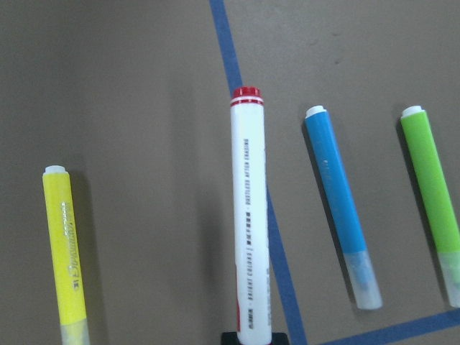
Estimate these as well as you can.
the blue pen maximum length: 5.2 inches.
width (the blue pen): 0.6 inches.
